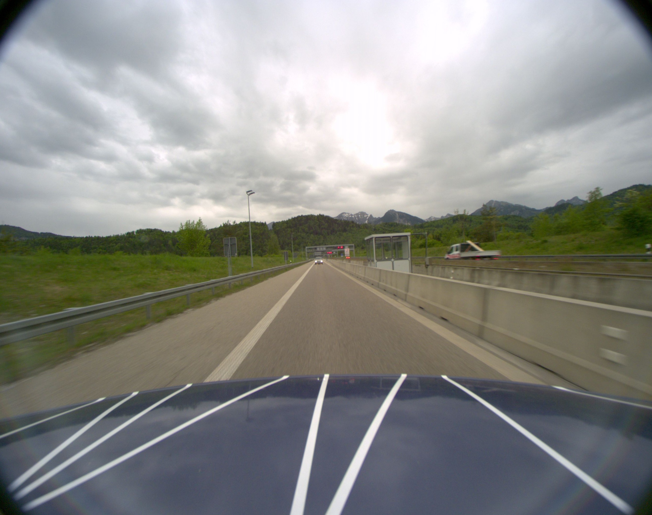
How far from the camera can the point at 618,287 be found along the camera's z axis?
514 centimetres

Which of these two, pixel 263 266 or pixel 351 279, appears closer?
pixel 351 279

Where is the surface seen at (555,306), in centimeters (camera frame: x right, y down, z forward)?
(632, 127, 634)

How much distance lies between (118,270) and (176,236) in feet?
79.8

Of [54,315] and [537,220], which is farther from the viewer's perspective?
[537,220]

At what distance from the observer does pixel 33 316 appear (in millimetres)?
6769

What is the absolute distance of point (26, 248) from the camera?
15.3 meters

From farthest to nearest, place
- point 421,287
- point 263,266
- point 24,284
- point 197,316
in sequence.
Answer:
point 263,266 → point 24,284 → point 197,316 → point 421,287

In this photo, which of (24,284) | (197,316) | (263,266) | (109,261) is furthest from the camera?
(263,266)

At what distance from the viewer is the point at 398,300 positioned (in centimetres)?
803

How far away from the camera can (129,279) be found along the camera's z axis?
1232cm

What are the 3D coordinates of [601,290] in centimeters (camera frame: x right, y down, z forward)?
(650, 73, 544)

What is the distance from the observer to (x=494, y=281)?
8.79 meters

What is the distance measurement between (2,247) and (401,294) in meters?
24.1

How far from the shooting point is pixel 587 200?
102 ft

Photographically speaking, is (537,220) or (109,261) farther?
(537,220)

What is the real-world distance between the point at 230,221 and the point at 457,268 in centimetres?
4185

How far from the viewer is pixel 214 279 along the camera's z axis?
60.2ft

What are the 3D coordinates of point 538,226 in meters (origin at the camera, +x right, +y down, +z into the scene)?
(34.31, -5.40, 37.21)

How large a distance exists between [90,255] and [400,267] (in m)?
19.8

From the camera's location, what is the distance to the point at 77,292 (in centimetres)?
906

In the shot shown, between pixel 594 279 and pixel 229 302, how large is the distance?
11.0 meters

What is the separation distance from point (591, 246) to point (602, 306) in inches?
1046
